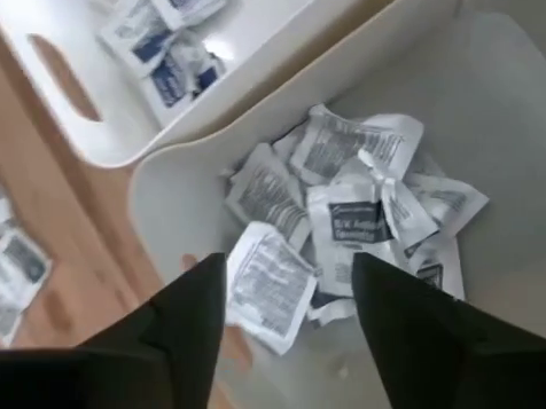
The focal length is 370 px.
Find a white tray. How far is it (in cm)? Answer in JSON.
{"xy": [287, 23], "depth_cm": 13.1}
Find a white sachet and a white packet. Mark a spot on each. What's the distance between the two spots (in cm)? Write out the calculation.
White sachet: pixel (385, 135), depth: about 17.4 cm
White packet: pixel (271, 281), depth: about 18.0 cm
Offset in the image plane: about 8.8 cm
Depth offset = 18.0 - 17.4 = 0.6 cm
Distance = sqrt(offset in the image plane^2 + depth offset^2) = sqrt(8.8^2 + 0.6^2) = 8.8 cm
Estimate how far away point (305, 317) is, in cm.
19.8
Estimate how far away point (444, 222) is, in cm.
17.5
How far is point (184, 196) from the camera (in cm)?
18.1
